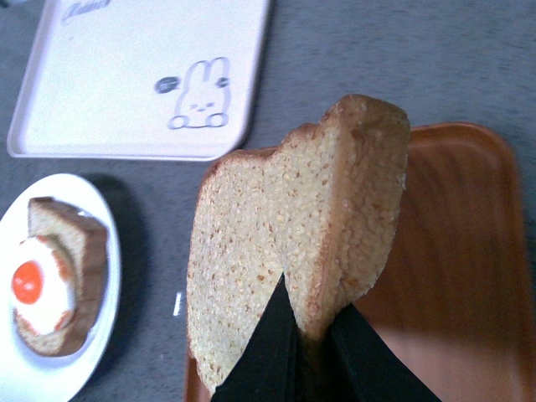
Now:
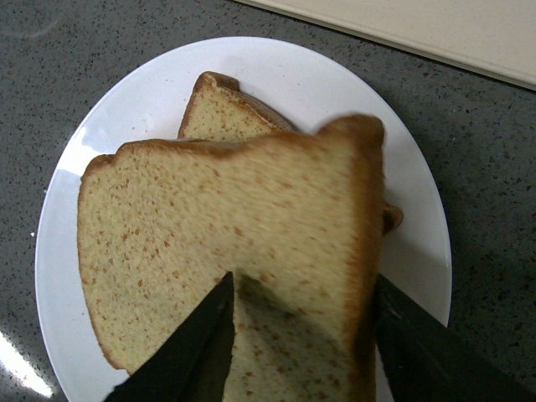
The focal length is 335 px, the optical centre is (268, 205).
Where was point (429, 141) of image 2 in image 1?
[129, 203]
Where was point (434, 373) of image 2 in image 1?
on the gripper
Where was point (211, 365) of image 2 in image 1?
on the gripper
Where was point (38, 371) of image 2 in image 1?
out of view
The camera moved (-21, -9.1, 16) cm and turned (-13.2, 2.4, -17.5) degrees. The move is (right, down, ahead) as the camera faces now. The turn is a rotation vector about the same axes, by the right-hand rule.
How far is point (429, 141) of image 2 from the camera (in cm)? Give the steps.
Same point in image 1: (129, 203)
Lens distortion: small
Corrected for the turn = (129, 203) rotated by (13.2, -2.4, 17.5) degrees = (126, 77)
Parallax in x = 126 - 429 = -303 px
Pixels from centre = 126 - 268 = -142 px
Depth = (focal length · move right - pixels from centre · move ahead) / parallax = (335 · (-21) - (-142) · 16) / (-303) = (-7035 - (-2272)) / (-303) = -4763 / (-303) = 15.7 cm
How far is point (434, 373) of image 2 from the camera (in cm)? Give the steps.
Same point in image 1: it moves with the camera, so can't triangulate
Depth ≈ 6.5 cm
